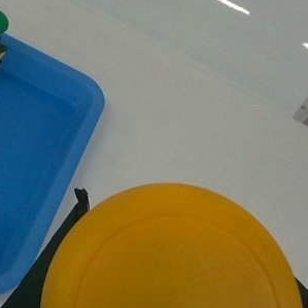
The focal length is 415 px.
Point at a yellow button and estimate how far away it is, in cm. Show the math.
Location: (174, 276)
Edges: (47, 271), (291, 271)
Span in the image = 291 − 47 = 244 px
Real span ≈ 3.9 cm
Distance = focal length × real span / span in the image = 415 × 3.9 / 244 = 6.6 cm
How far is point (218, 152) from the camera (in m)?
0.522
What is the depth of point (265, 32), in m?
0.597
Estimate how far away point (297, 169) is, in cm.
55.9
